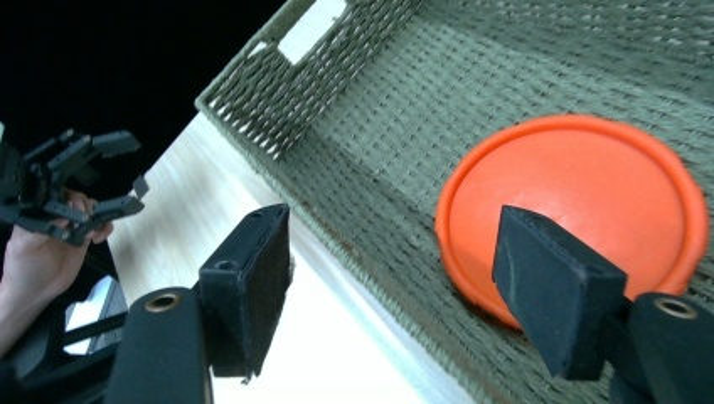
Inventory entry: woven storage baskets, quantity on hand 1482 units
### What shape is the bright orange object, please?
It is round and flat, like a disc with a raised rim.

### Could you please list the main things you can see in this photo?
Woven basket, orange disc, gripper jaws, hand, pale tabletop

### please estimate depth for the surface at x=61, y=357
Use cm. Just the number.
48

### Which one's further back, the surface at x=544, y=164 or the surface at x=49, y=170?
surface at x=49, y=170

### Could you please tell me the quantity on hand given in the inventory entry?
1482 units

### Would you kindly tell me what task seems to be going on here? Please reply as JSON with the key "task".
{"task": "picking up or placing a round orange object in a woven basket"}

### Which one is more in the foreground, the surface at x=22, y=377 or the plate near x=581, y=202?
plate near x=581, y=202

